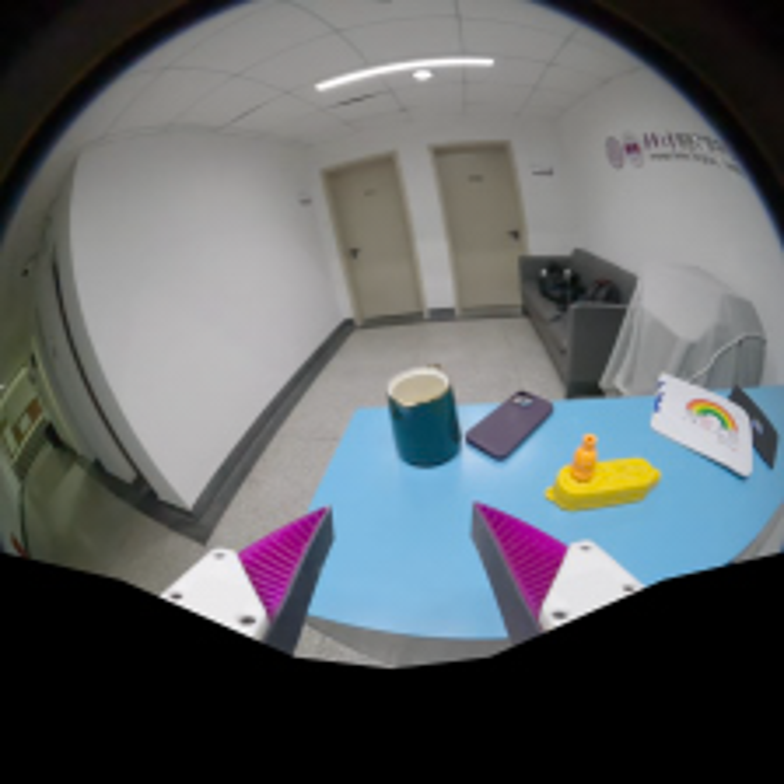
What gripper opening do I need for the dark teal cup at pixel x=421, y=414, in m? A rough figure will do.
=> Just about 0.09 m.
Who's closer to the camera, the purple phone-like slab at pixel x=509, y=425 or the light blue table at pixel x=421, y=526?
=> It's the light blue table.
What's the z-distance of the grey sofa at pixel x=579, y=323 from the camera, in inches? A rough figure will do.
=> Its depth is about 59 in.
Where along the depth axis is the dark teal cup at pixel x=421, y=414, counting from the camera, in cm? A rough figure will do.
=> The camera is 39 cm from the dark teal cup at pixel x=421, y=414.
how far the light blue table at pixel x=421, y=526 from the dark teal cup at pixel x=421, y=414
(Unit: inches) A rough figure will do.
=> Best guess: 6 in.
